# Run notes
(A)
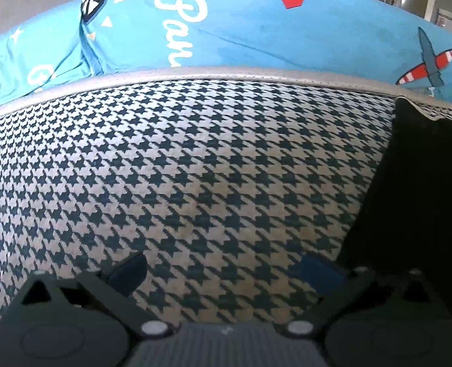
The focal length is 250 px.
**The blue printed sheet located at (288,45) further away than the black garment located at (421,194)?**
yes

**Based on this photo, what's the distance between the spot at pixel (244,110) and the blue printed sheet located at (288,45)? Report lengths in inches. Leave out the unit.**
7

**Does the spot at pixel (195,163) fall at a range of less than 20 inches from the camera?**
yes

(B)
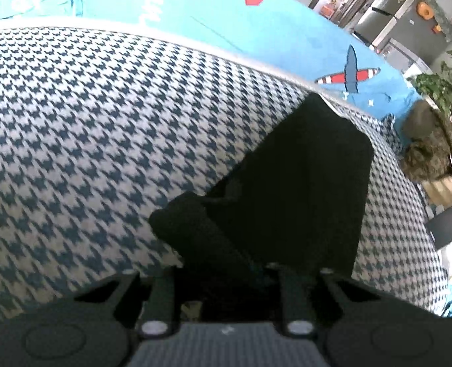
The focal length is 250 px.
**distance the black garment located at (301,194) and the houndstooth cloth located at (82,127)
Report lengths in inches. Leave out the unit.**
10

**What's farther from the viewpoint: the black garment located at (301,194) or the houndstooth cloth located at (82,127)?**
black garment

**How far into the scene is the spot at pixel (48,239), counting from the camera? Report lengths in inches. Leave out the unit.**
6

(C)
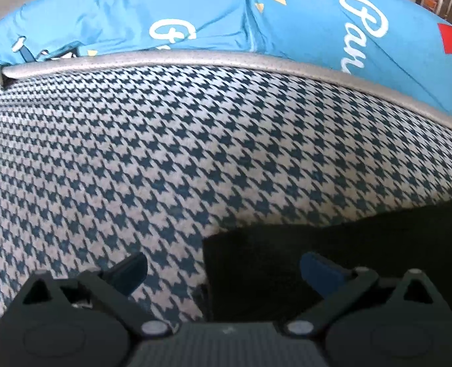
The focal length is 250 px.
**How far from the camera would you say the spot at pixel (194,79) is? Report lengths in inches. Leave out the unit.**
12

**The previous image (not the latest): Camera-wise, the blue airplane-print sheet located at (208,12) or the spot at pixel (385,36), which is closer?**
blue airplane-print sheet located at (208,12)

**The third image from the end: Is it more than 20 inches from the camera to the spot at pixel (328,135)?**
no

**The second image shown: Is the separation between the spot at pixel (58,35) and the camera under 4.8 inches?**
no

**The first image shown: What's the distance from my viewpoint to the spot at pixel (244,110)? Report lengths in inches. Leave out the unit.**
11

